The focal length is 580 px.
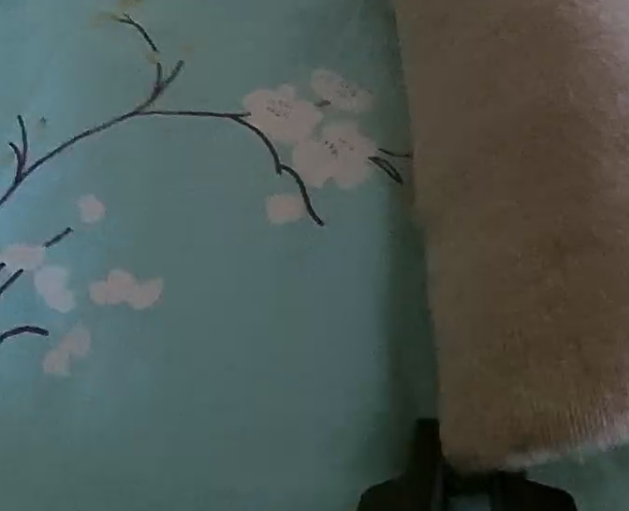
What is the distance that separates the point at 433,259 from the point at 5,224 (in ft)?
0.382

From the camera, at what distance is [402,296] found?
145 mm

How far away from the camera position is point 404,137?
0.180 metres

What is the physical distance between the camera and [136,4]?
0.209 meters

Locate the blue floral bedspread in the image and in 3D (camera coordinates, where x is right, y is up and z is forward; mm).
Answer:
(103, 271), at (-55, -3, 142)

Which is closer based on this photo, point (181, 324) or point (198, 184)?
point (181, 324)

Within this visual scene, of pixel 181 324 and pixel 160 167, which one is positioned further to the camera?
pixel 160 167

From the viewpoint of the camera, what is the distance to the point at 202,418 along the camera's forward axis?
0.409 ft

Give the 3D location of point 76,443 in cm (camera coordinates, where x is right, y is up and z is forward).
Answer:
(-5.6, -4.0, 11.8)

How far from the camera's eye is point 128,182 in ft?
0.524

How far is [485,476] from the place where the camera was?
0.107m

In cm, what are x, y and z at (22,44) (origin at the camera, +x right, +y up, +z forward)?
(-11.5, 7.8, 18.9)

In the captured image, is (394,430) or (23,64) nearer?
(394,430)

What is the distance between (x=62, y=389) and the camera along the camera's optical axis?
0.124m

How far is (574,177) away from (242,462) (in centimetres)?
9.4

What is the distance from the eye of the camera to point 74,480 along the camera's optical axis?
11.4 centimetres

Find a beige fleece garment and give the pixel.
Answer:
[620, 185]

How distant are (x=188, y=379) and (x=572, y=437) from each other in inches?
3.30

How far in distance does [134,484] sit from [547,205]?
106mm
